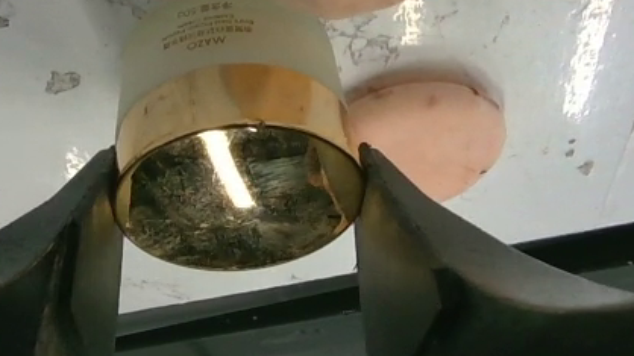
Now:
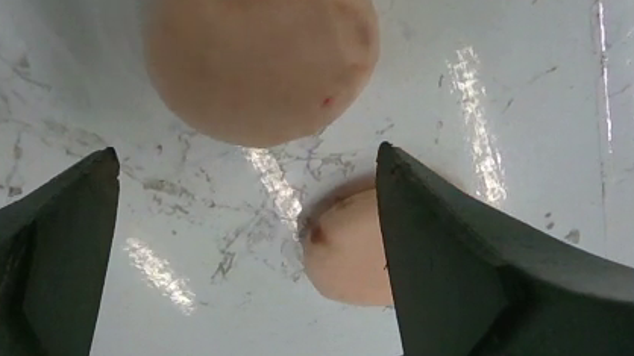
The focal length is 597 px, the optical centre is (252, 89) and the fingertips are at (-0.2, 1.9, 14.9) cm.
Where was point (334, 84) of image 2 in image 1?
out of view
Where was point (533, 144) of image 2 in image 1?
[588, 60]
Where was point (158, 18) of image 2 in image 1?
out of view
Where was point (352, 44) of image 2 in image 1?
out of view
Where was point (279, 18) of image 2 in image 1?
out of view
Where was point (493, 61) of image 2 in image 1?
out of view
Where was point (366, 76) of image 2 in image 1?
out of view
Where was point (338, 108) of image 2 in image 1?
out of view
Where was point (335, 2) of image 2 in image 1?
out of view
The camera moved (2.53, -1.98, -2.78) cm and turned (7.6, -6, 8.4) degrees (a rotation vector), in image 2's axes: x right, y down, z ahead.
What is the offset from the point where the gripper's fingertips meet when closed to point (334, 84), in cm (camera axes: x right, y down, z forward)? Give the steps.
Same point in image 1: out of view, so can't triangulate
Estimated depth ≈ 15.1 cm
Right of the camera = (x - centre x) · depth / focal length = (334 - 252) · 15.1 / 597 = 2.1 cm
Down from the camera = (y - centre y) · depth / focal length = (84 - 89) · 15.1 / 597 = -0.1 cm
Offset = (right, down, depth) - fingertips = (2.1, -0.1, 15.1) - (-0.2, 1.9, 14.9) = (2.3, -2.0, 0.2) cm
Is that point where the fingertips would close? no
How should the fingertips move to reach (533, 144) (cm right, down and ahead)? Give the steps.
Same point in image 1: (588, 60)
Lens distortion: small
Without the rotation = (588, 60) rotated by (-7.6, 6, -8.4) degrees = (672, 83)
Parallax in x = 672 - 533 = 139 px
Pixels from centre = 672 - 252 = 420 px
Depth = (focal length · move right - pixels from centre · move ahead) / parallax = (597 · 2.53 - 420 · (-2.78)) / 139 = (1510.41 - (-1167.6)) / 139 = 2678.01 / 139 = 19.3 cm
Right of the camera = (x - centre x) · depth / focal length = (533 - 252) · 19.3 / 597 = 9.1 cm
Down from the camera = (y - centre y) · depth / focal length = (144 - 89) · 19.3 / 597 = 1.8 cm
Offset = (right, down, depth) - fingertips = (9.1, 1.8, 19.3) - (-0.2, 1.9, 14.9) = (9.3, -0.1, 4.4) cm
Is that point where the fingertips would close? no
